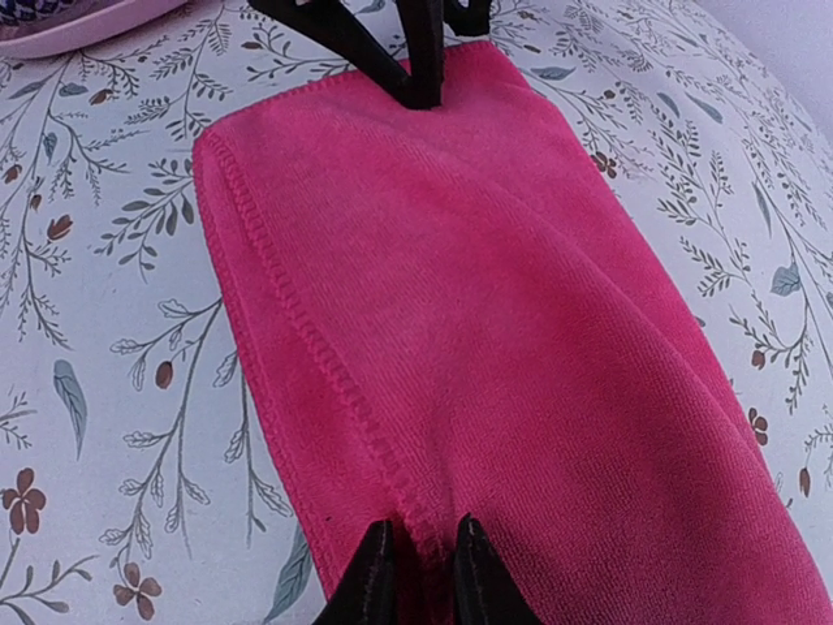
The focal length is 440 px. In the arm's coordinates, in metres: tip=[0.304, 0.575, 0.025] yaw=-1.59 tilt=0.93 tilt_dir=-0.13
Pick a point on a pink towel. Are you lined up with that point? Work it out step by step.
Pink towel: at (466, 339)
Going straight down, the gripper lands at: (417, 534)
Error right in the picture ≈ 0.013 m
Error up in the picture ≈ 0.051 m
Picture right, in the arm's axes = (cos(yaw), sin(yaw)) = (cos(-1.59), sin(-1.59)) = (-0.019, -1.000)
Picture up, in the arm's axes = (-sin(yaw), cos(yaw)) = (1.000, -0.019)
Move = error right · picture right + error up · picture up = 0.013 · (-0.019, -1.000) + 0.051 · (1.000, -0.019) = (0.051, -0.014) m
Goal = tip + move = (0.304, 0.575) + (0.051, -0.014) = (0.355, 0.561) m
Length of the move = √(0.051² + (-0.014)²) = 0.053 m
Lined up (within 0.02 m)? 0.053 ≥ 0.02, so no
